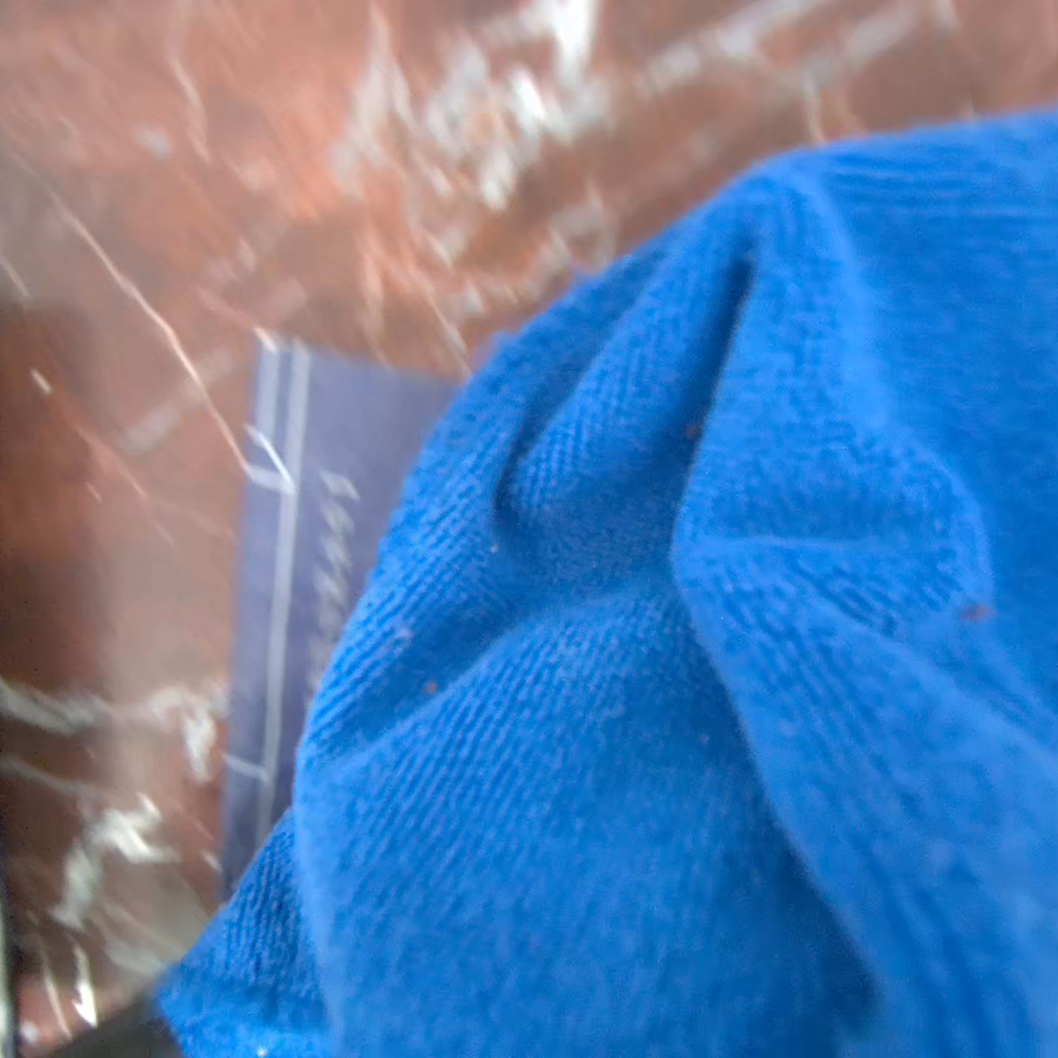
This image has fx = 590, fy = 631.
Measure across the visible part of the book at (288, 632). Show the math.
Physical size ≈ 10.5 cm
Edge pixels: (223, 887), (359, 360)
Apparent size = √((359 - 223)² + (887 - 360)²) = 544 px
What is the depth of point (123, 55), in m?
0.093
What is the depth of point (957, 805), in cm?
7.1
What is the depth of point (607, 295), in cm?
8.0
